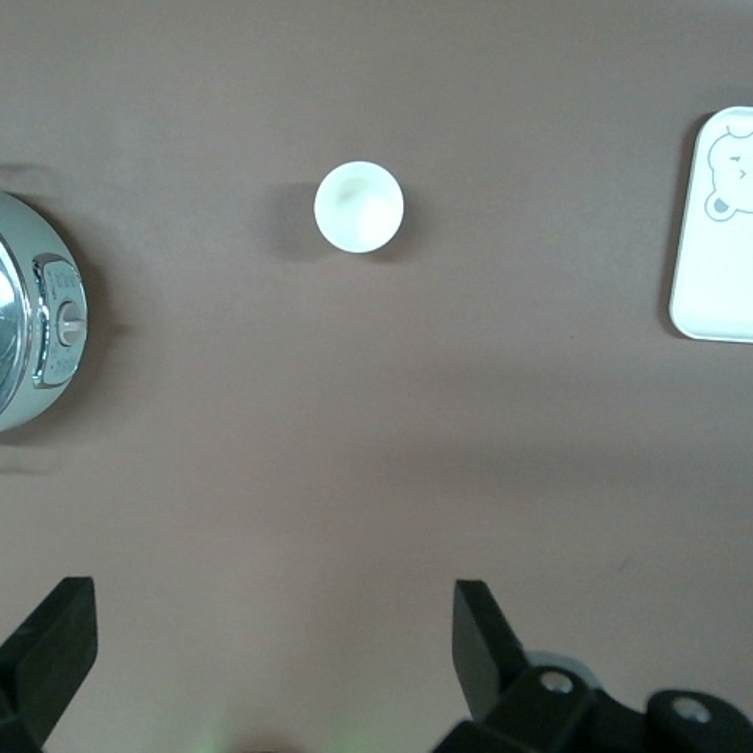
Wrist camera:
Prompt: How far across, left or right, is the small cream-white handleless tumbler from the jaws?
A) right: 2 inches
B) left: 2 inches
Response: A)

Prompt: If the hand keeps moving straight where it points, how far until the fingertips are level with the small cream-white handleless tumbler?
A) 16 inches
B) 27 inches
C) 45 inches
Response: A)

